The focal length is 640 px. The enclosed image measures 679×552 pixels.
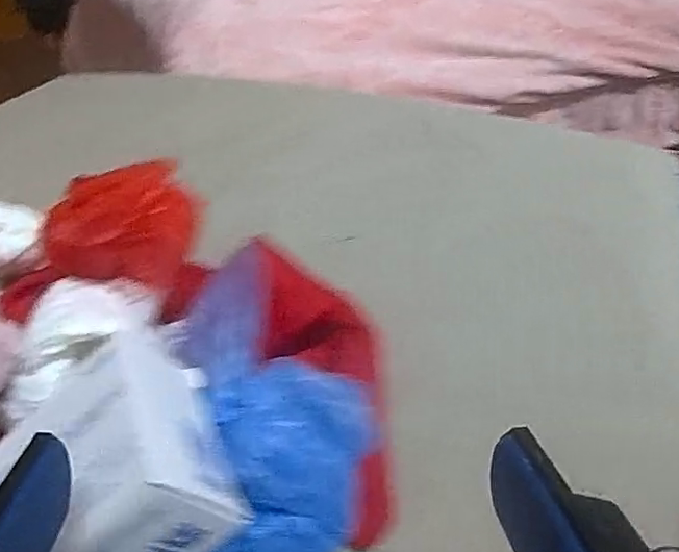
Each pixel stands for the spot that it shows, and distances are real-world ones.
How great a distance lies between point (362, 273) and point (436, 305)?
4.2 centimetres

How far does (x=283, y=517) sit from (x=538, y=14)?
0.80m

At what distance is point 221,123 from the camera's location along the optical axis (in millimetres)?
467

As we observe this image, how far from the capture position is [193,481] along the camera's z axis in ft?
0.45

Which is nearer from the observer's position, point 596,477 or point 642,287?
point 596,477

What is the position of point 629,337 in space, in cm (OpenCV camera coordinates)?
(13.7, 2.9, 28.0)

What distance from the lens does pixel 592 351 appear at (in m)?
0.27

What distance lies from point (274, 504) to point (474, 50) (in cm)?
67.7

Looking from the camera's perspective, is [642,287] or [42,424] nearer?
[42,424]

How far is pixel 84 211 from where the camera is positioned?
196 millimetres

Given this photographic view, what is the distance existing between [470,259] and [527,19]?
583mm

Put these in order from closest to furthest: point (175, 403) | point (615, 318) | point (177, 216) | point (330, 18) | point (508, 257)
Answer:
point (175, 403) < point (177, 216) < point (615, 318) < point (508, 257) < point (330, 18)

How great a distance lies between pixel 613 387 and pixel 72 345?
0.21 metres

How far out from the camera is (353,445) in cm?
17.7

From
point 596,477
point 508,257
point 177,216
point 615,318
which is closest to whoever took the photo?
point 177,216

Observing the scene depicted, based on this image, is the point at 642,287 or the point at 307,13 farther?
the point at 307,13

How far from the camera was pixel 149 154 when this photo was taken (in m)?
0.43

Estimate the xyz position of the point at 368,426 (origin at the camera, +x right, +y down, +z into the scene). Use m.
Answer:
(0.009, 0.043, 0.182)

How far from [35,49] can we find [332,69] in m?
2.44

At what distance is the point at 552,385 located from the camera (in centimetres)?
25.8

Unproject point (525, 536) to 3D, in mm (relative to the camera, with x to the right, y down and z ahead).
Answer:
(31, 43, 96)

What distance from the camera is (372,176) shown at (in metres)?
0.40

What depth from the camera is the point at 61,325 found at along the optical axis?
0.567 feet
